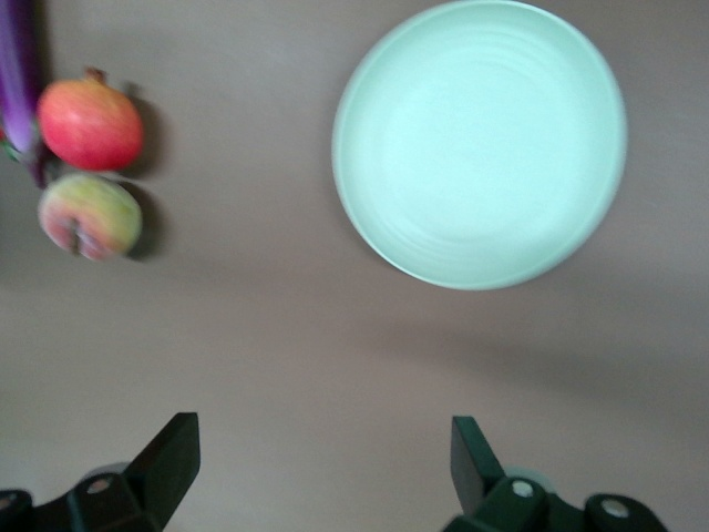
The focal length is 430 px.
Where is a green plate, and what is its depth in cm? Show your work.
Pixel: (479, 139)
Edges: (331, 145), (626, 145)
Size in pixels = 626 - 331 = 295 px
Actual size ~ 23.3 cm
Distance = focal length * actual size / size in pixels = 430 * 23.3 / 295 = 34.0 cm
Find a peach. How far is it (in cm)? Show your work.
Pixel: (91, 216)
Edges: (77, 252), (104, 180)
Size in pixels = sqrt((104 - 77)**2 + (252 - 180)**2) = 77 px
Actual size ~ 7.2 cm
Distance = focal length * actual size / size in pixels = 430 * 7.2 / 77 = 40.2 cm
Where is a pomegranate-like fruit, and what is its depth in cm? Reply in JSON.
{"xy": [91, 124], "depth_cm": 35.8}
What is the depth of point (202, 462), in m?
0.507
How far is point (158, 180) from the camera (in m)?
0.429
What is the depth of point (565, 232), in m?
0.360
